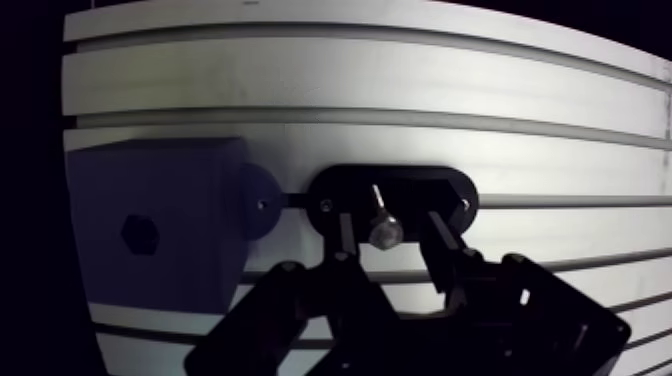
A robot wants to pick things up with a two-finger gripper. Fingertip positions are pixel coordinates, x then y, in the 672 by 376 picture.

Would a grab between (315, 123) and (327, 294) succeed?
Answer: No

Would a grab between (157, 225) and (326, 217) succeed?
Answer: No

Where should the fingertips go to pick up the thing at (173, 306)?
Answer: [[223, 128], [240, 298]]

